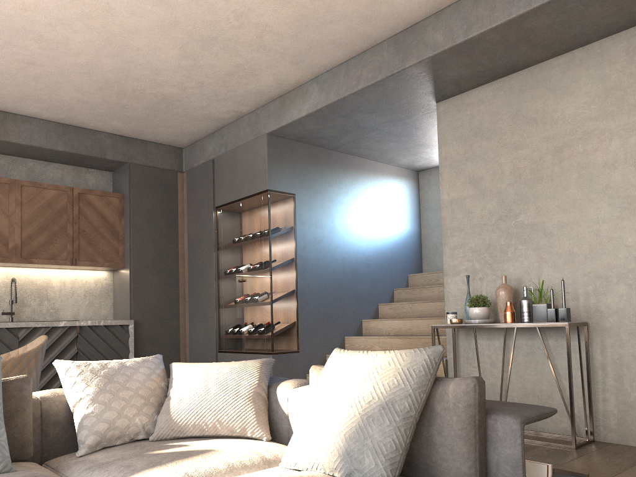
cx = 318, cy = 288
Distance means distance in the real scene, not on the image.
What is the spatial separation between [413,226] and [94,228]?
378 centimetres

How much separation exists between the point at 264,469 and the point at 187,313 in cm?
472

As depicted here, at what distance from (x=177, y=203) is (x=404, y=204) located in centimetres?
278

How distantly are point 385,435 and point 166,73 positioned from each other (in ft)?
13.7

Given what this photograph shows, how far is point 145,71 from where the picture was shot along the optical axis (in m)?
4.71

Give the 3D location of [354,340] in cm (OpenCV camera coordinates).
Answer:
(40, 55, 587)

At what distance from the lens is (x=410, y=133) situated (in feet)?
18.3

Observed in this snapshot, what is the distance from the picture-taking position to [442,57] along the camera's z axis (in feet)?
13.0

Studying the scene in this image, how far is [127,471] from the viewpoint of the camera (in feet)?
6.29

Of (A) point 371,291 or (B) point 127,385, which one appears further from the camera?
(A) point 371,291

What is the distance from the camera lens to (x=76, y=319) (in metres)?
6.25

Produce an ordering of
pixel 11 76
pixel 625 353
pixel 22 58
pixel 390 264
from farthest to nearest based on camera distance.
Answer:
pixel 390 264
pixel 11 76
pixel 22 58
pixel 625 353

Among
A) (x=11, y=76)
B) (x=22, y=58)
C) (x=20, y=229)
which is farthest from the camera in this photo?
(x=20, y=229)

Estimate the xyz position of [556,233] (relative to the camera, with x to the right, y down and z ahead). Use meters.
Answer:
(1.74, -0.40, 3.99)

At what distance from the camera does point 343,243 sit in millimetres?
6059

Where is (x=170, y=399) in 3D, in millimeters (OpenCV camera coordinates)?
(-655, 489, 2434)

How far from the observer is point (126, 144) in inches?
247

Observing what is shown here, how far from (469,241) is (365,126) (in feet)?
5.36

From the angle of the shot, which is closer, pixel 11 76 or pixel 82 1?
pixel 82 1

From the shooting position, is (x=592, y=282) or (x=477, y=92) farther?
(x=477, y=92)

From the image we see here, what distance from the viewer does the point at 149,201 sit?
21.0ft

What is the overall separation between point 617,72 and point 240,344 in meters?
4.05

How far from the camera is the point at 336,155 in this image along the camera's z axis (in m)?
6.08
